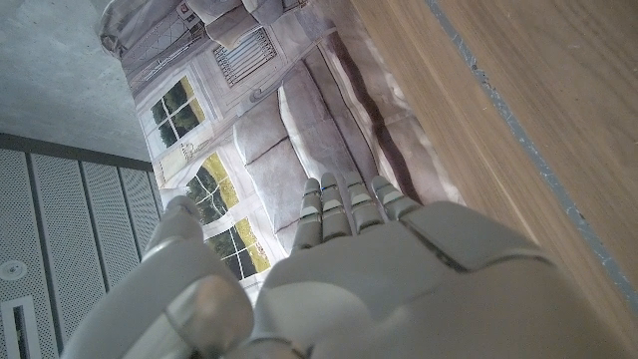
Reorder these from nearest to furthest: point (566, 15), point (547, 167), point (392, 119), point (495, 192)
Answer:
point (566, 15)
point (547, 167)
point (495, 192)
point (392, 119)

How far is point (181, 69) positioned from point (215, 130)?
267 mm

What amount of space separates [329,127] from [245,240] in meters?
0.381

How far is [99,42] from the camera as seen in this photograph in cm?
91.6

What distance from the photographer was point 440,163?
546 mm

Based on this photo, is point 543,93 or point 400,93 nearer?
point 543,93

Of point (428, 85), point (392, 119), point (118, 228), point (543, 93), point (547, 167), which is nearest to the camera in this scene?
point (543, 93)

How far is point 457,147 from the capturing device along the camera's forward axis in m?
0.445

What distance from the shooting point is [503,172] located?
34.0cm

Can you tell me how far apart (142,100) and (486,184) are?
1.114 metres

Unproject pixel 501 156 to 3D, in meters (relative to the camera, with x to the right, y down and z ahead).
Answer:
(0.278, -0.039, 0.328)

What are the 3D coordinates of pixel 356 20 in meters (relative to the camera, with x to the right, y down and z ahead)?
(0.123, -0.439, 0.644)

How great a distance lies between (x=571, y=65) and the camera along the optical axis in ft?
0.628

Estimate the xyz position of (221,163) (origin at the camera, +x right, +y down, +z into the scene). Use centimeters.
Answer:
(-26.8, -5.9, 64.6)

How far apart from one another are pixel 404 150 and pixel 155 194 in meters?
1.756

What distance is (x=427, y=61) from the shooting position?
0.406 metres

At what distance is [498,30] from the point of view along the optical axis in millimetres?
242

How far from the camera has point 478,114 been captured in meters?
0.338

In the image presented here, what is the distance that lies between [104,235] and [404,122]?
1.601m

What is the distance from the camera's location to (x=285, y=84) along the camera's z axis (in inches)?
24.65

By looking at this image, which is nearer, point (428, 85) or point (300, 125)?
point (428, 85)

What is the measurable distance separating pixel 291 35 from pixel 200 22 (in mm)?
381

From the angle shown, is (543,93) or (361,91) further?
(361,91)
